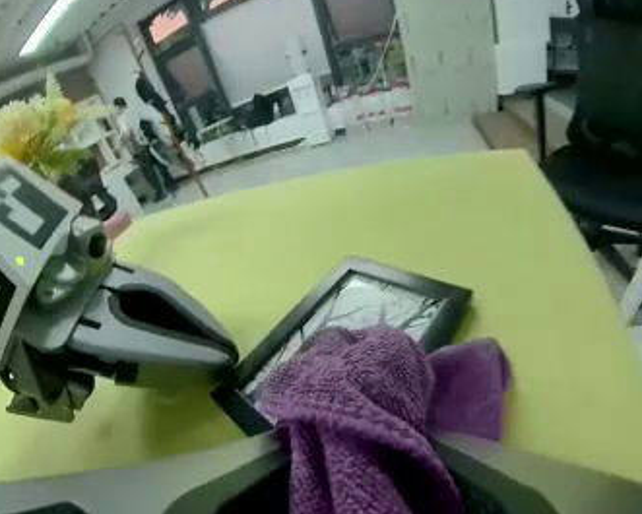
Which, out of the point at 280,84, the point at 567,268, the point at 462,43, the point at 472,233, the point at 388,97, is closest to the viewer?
the point at 567,268

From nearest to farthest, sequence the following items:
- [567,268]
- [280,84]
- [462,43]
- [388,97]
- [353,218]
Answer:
[567,268]
[353,218]
[462,43]
[388,97]
[280,84]

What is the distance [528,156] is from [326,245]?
293 millimetres

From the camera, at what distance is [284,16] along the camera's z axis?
3162mm

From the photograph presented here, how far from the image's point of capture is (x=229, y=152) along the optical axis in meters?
4.299

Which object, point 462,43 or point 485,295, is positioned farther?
point 462,43

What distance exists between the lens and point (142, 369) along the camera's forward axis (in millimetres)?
158

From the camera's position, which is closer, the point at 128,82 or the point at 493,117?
the point at 493,117

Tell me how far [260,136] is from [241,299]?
4.202 meters

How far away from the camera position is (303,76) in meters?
3.132

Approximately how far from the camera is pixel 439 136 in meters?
2.670

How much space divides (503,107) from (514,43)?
66.8 cm

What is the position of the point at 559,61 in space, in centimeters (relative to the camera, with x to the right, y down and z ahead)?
(240.4, -216.0, 219.9)

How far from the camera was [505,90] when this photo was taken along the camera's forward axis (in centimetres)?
243.2

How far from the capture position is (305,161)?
3.286m

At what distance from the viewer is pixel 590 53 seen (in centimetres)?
74.3

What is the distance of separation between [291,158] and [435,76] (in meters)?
1.888

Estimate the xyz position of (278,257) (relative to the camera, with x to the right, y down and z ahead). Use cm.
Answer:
(-4.7, 0.0, 32.4)

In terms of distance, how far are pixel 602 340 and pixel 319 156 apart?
3.391 meters

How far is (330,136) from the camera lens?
3564 millimetres

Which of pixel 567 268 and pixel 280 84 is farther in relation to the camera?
pixel 280 84

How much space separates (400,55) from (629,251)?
323.4 centimetres

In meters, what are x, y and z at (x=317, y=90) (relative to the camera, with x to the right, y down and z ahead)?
(-0.086, -1.966, 3.271)
